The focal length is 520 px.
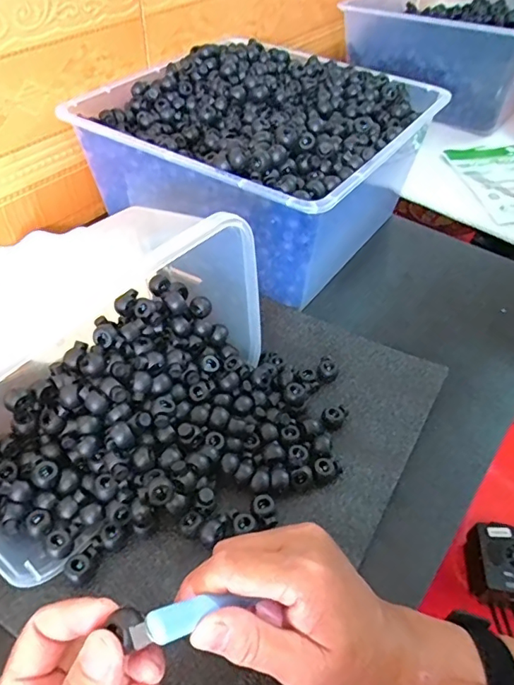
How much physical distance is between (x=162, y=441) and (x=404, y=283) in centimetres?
32.0

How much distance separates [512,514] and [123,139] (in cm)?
64.2

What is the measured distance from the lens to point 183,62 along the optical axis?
565 mm

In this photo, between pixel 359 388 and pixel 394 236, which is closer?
pixel 359 388

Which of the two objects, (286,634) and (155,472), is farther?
(155,472)

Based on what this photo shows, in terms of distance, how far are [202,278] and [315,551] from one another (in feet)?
1.106

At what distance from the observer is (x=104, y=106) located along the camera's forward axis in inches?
20.78

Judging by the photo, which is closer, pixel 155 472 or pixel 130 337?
pixel 155 472

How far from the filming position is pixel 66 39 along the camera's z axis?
1.600 feet

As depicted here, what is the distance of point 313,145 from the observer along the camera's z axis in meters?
0.443

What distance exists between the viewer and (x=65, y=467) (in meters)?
0.348

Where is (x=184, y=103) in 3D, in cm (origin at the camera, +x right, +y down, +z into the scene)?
(-7.6, -25.0, 54.0)

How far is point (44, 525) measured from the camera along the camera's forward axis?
0.333 m

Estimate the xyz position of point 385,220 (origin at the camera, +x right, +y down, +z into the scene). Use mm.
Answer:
(154, -146, 617)

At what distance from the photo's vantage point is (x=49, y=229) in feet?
1.864

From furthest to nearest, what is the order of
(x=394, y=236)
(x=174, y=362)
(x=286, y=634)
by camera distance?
(x=394, y=236), (x=174, y=362), (x=286, y=634)

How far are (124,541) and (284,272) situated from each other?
25.8 cm

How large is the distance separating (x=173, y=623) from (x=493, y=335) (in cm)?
40.2

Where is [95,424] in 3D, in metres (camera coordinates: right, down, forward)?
(-0.112, 0.057, 0.357)

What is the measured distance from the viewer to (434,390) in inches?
16.93

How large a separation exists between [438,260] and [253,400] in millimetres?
306

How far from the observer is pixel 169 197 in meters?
0.477

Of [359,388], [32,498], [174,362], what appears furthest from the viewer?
[359,388]
